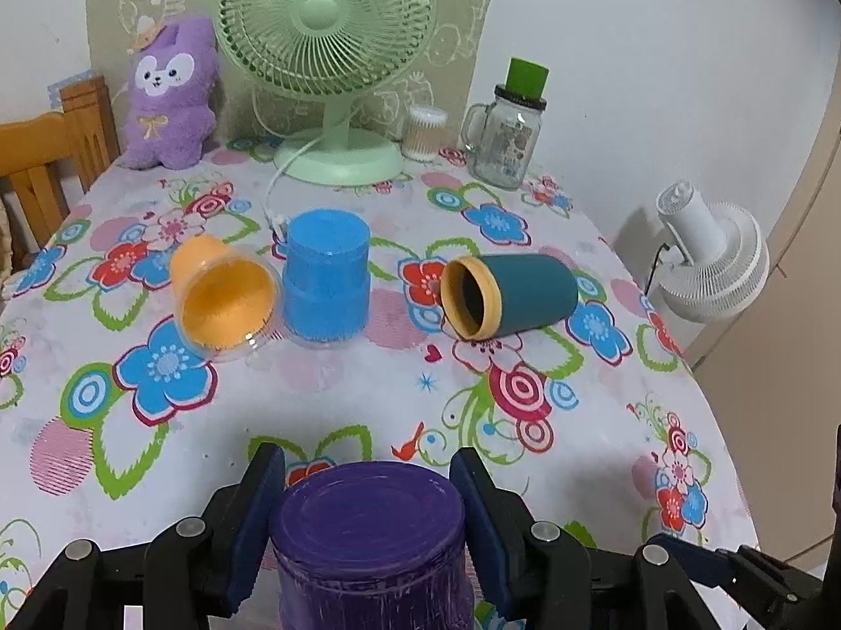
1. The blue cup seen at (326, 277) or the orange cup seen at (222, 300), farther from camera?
The orange cup.
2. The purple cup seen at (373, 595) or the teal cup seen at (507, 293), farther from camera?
The teal cup.
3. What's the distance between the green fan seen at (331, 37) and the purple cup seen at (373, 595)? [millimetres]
400 mm.
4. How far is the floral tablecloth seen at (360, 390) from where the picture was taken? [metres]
0.266 m.
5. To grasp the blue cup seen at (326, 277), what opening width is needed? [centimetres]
5.8 cm.
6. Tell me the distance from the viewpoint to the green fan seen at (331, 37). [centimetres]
27.8 cm.
